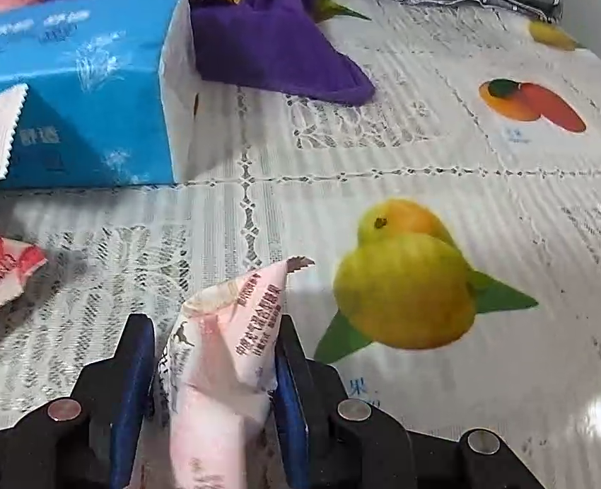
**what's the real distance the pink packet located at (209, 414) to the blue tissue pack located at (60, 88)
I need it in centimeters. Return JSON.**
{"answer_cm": 12.1}

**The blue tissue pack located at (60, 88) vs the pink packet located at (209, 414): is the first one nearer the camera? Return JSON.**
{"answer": false}

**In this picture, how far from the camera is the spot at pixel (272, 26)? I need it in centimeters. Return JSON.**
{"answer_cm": 20.2}

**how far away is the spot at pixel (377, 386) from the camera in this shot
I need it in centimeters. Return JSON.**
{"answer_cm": 12.4}

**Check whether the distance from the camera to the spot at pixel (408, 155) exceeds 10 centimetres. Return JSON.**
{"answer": true}

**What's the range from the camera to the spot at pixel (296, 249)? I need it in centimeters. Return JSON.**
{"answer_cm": 15.5}

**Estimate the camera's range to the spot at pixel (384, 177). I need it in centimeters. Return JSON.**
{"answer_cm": 18.2}

